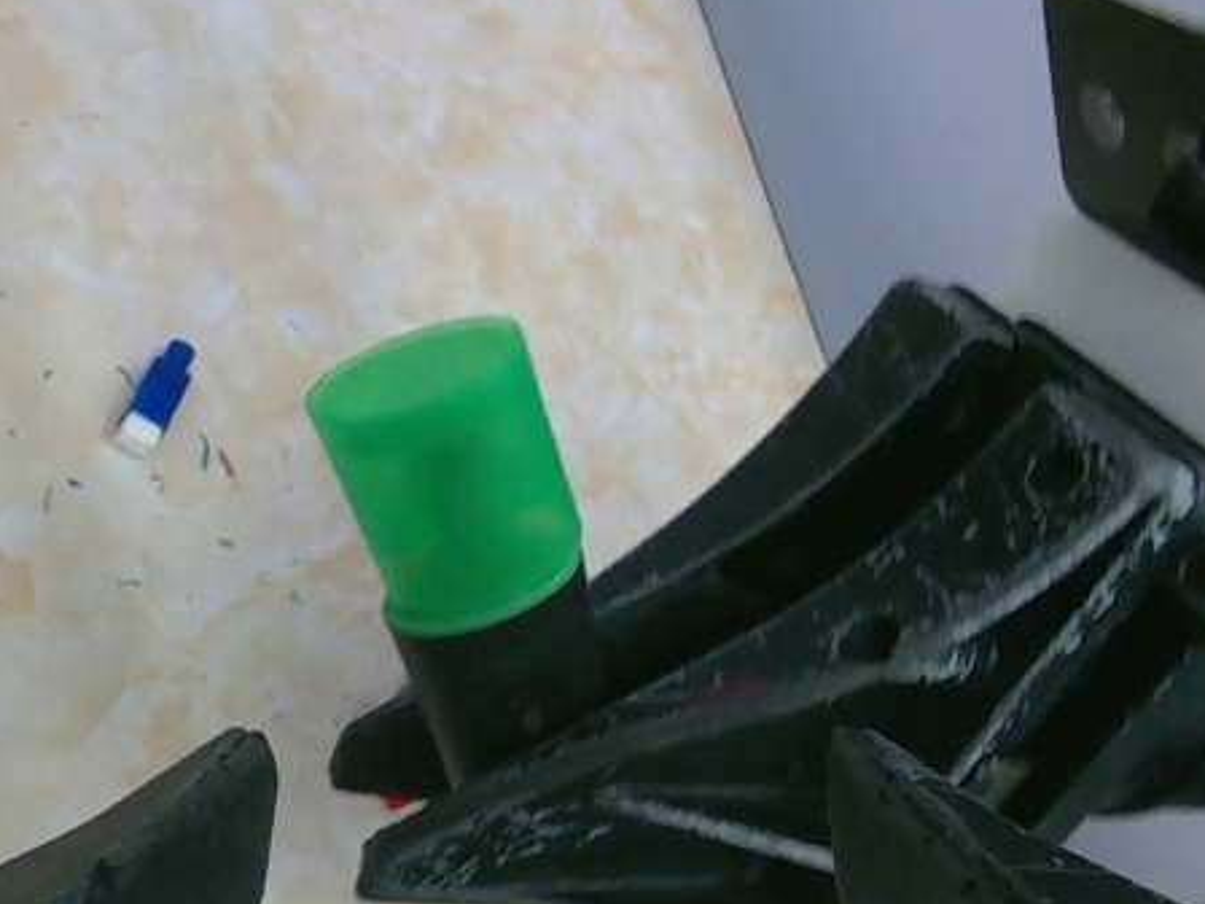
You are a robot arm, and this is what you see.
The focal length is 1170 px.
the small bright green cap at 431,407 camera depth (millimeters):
127
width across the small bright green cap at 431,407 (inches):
1
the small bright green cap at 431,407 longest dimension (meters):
0.04
